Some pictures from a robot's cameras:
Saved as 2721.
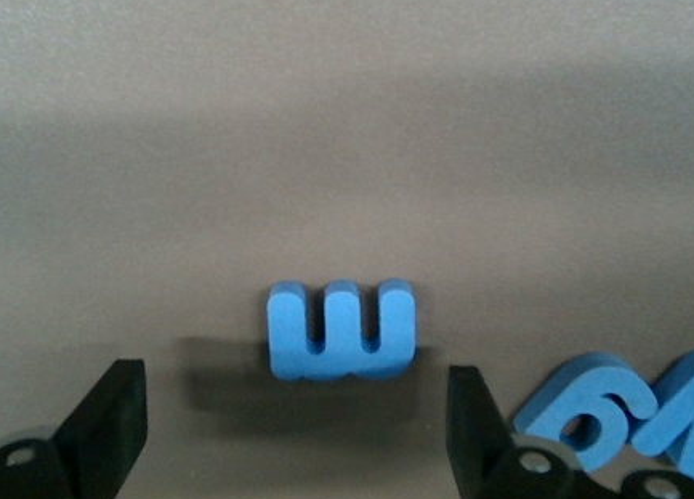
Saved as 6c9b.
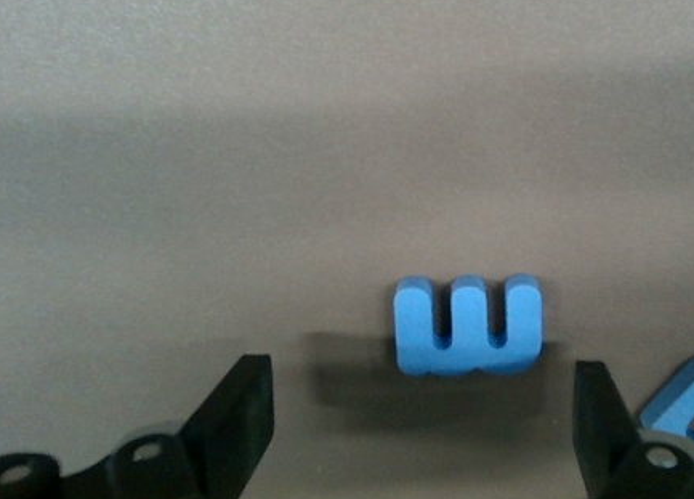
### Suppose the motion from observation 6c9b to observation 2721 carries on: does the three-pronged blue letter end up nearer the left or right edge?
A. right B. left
B. left

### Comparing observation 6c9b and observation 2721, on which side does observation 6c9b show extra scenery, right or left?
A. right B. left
B. left

